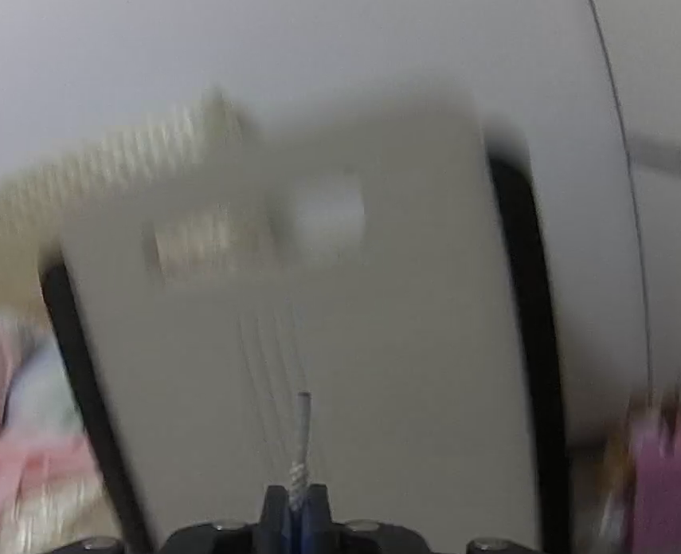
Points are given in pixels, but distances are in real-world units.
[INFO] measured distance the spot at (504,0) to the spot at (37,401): 1.244 meters
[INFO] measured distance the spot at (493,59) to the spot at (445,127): 1.027 meters
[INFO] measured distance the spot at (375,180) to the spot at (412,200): 0.023 meters
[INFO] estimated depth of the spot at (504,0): 1.173 meters
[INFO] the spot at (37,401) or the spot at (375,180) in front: The spot at (375,180)
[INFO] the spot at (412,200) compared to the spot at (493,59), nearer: The spot at (412,200)
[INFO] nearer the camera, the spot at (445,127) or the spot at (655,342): The spot at (445,127)
